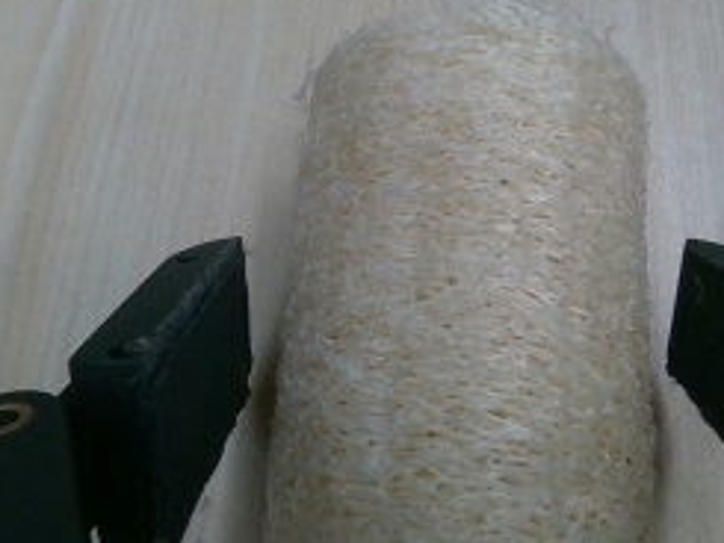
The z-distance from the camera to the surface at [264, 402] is 4 inches.
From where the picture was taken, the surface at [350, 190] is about 3 inches away.
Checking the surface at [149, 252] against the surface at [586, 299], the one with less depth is the surface at [586, 299].
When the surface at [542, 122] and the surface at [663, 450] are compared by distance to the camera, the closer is the surface at [542, 122].
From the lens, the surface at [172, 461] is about 3 inches away.
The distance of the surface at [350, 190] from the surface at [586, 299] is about 1 inch.
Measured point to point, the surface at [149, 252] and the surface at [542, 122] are 3 inches apart.
